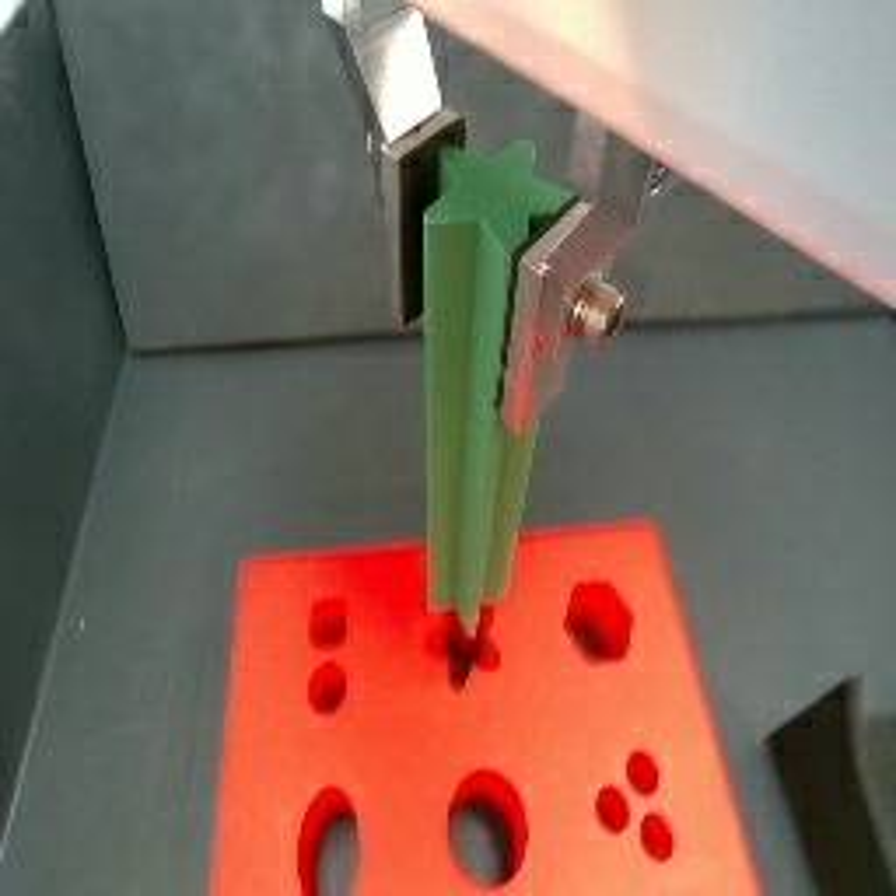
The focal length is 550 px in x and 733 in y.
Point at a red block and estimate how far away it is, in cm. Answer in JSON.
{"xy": [582, 719], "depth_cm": 26.1}
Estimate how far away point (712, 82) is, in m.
0.067
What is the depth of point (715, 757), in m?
0.254
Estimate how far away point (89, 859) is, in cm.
27.0
